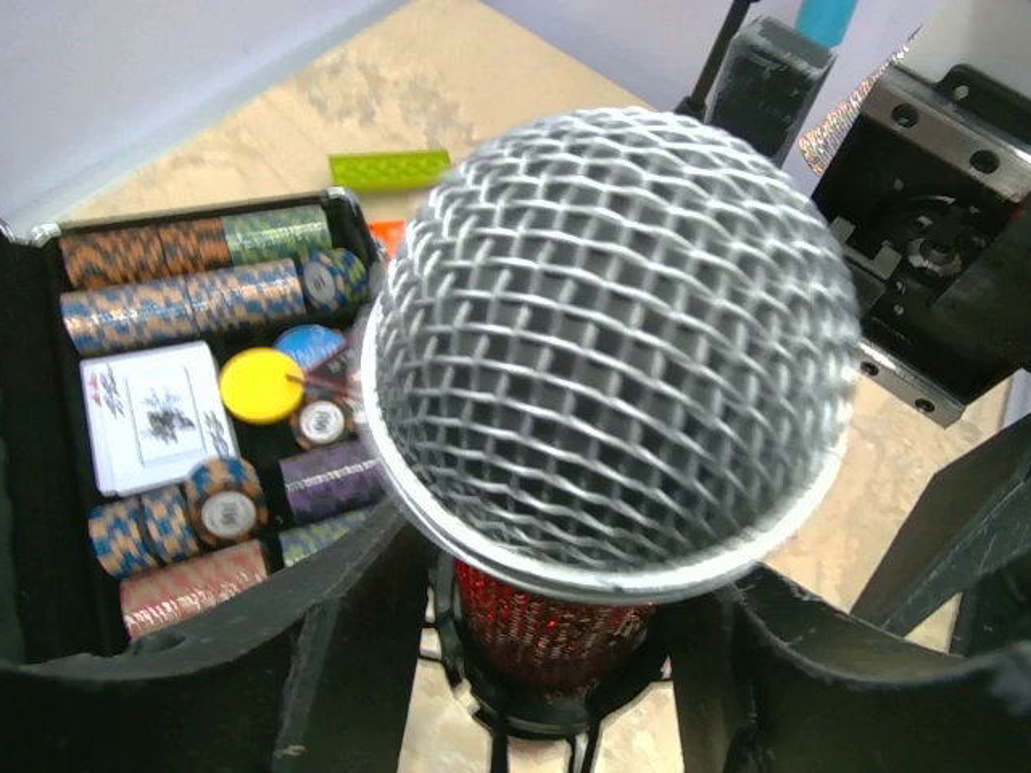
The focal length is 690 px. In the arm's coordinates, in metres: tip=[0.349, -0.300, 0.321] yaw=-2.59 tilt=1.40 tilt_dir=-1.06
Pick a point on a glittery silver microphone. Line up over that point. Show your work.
Glittery silver microphone: pixel (614, 326)
Spot straight below the gripper: (543, 505)
Error right in the image ≈ -0.009 m, ignoring height (the point only appears right of the landing spot because of the viewpoint)
Error up in the image ≈ -0.014 m, ignoring height (the point only appears above the landing spot because of the viewpoint)
Image right, in the arm's axes = (cos(yaw), sin(yaw)) = (cos(-2.59), sin(-2.59)) = (-0.852, -0.524)
Image up, in the arm's axes = (-sin(yaw), cos(yaw)) = (0.524, -0.852)
Move = error right × image right + error up × image up = -0.009 × (-0.852, -0.524) + (-0.014) × (0.524, -0.852) = (0.000, 0.017) m
New position = tip + move = (0.349, -0.300) + (0.000, 0.017) = (0.349, -0.283) m
Length of the move = √(0.000² + 0.017²) = 0.017 m
Lined up to begin with (within 0.02 m)? 0.017 < 0.02, so yes
